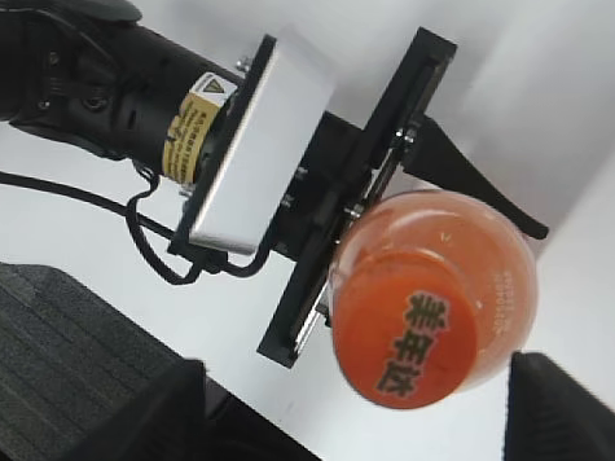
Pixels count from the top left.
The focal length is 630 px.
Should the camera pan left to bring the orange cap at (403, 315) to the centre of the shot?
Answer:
No.
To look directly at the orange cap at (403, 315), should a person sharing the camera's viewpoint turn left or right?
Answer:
Right.
